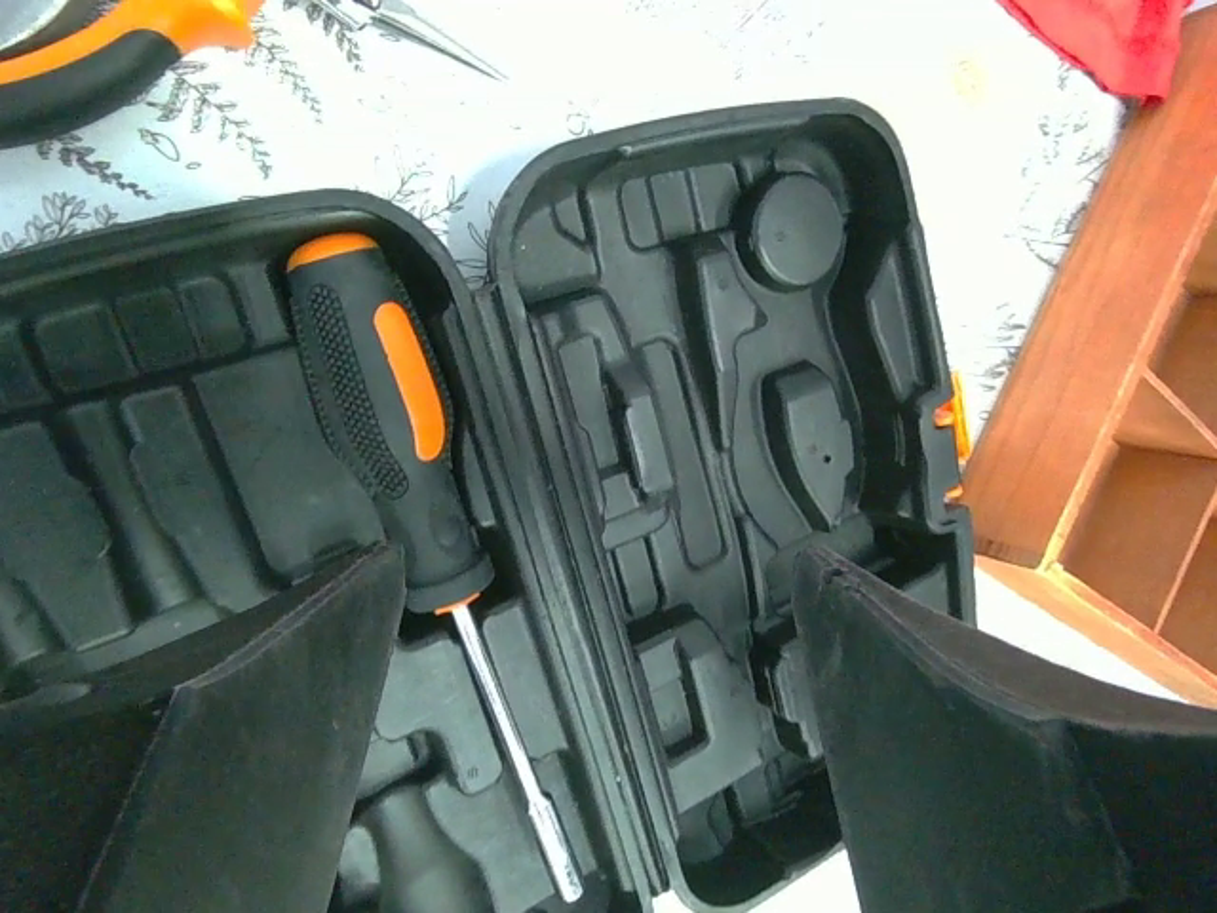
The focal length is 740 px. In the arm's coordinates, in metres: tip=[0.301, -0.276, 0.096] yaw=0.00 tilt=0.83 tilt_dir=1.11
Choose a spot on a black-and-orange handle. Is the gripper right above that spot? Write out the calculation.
Black-and-orange handle: at (61, 86)
Spot straight below the gripper: (508, 508)
Error right in the image: about -0.092 m
Error up in the image: about 0.097 m
Image right, in the arm's axes = (cos(yaw), sin(yaw)) = (cos(0.00), sin(0.00)) = (1.000, 0.000)
Image up, in the arm's axes = (-sin(yaw), cos(yaw)) = (0.000, 1.000)
Move = error right * image right + error up * image up = -0.092 * (1.000, 0.000) + 0.097 * (0.000, 1.000) = (-0.092, 0.097) m
Target = tip + move = (0.301, -0.276) + (-0.092, 0.097) = (0.209, -0.179) m
Length of the move = sqrt((-0.092)^2 + 0.097^2) = 0.134 m
Lined up (within 0.02 m)? 0.134 >= 0.02, so no
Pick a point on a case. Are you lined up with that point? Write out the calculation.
Case: at (695, 366)
Spot straight below the gripper: (508, 508)
Error right in the image: about 0.069 m
Error up in the image: about 0.036 m
Image right, in the arm's axes = (cos(yaw), sin(yaw)) = (cos(0.00), sin(0.00)) = (1.000, 0.000)
Image up, in the arm's axes = (-sin(yaw), cos(yaw)) = (0.000, 1.000)
Move = error right * image right + error up * image up = 0.069 * (1.000, 0.000) + 0.036 * (0.000, 1.000) = (0.069, 0.036) m
Target = tip + move = (0.301, -0.276) + (0.069, 0.036) = (0.370, -0.240) m
Length of the move = sqrt(0.069^2 + 0.036^2) = 0.078 m
Lined up (within 0.02 m)? 0.078 >= 0.02, so no
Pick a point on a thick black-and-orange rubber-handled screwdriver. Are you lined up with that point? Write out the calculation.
Thick black-and-orange rubber-handled screwdriver: at (377, 390)
Spot straight below the gripper: (508, 508)
Error right in the image: about -0.033 m
Error up in the image: about 0.032 m
Image right, in the arm's axes = (cos(yaw), sin(yaw)) = (cos(0.00), sin(0.00)) = (1.000, 0.000)
Image up, in the arm's axes = (-sin(yaw), cos(yaw)) = (0.000, 1.000)
Move = error right * image right + error up * image up = -0.033 * (1.000, 0.000) + 0.032 * (0.000, 1.000) = (-0.033, 0.032) m
Target = tip + move = (0.301, -0.276) + (-0.033, 0.032) = (0.268, -0.244) m
Length of the move = sqrt((-0.033)^2 + 0.032^2) = 0.046 m
Lined up (within 0.02 m)? 0.046 >= 0.02, so no
